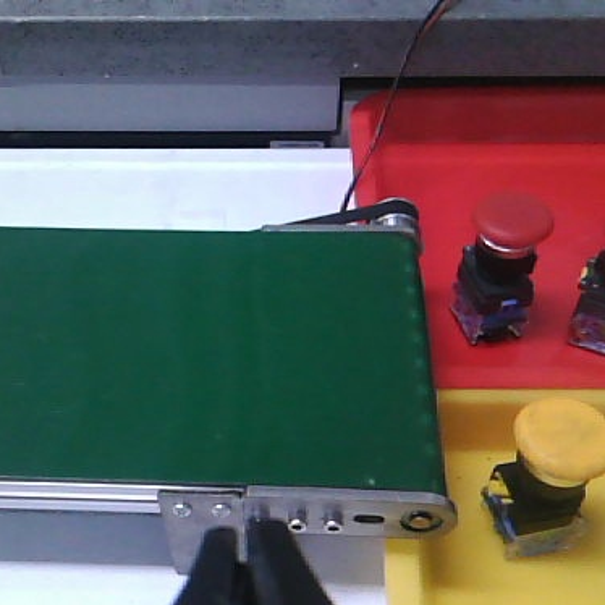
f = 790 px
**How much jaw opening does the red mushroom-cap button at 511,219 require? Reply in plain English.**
The span of the red mushroom-cap button at 511,219 from edge to edge is 3.6 centimeters.

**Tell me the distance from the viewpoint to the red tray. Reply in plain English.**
In this image, the depth of the red tray is roughly 54.1 centimeters.

